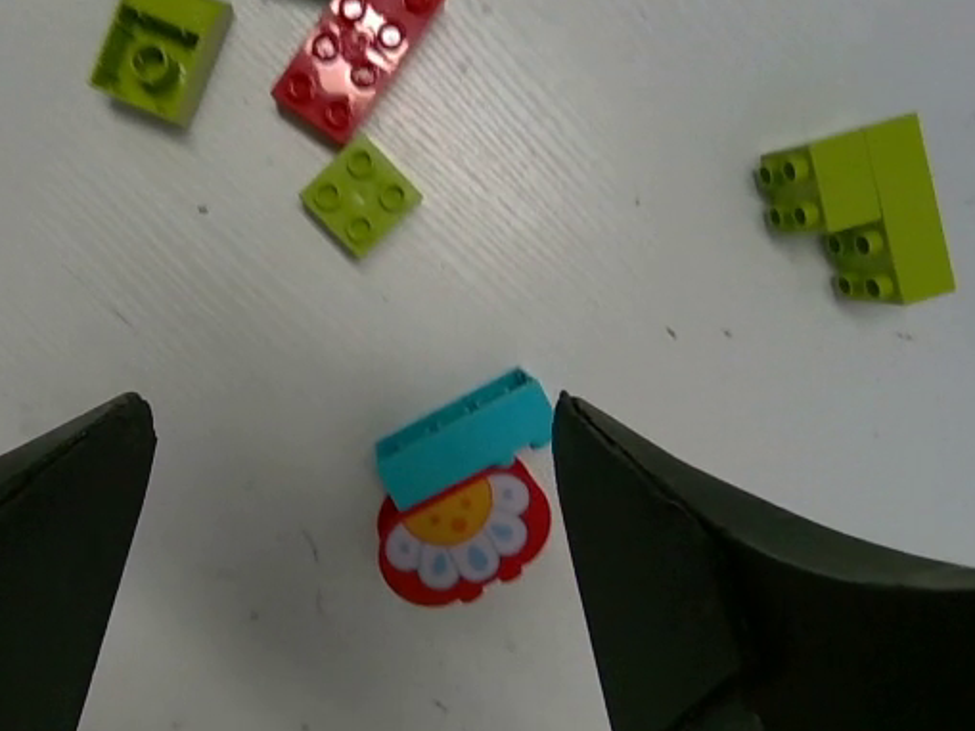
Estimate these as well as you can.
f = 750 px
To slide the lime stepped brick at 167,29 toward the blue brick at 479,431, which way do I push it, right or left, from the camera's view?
right
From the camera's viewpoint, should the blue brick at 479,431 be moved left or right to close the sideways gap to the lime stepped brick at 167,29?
left
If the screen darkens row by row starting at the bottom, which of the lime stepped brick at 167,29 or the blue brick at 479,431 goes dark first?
the blue brick
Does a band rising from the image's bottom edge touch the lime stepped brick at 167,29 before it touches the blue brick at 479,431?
no
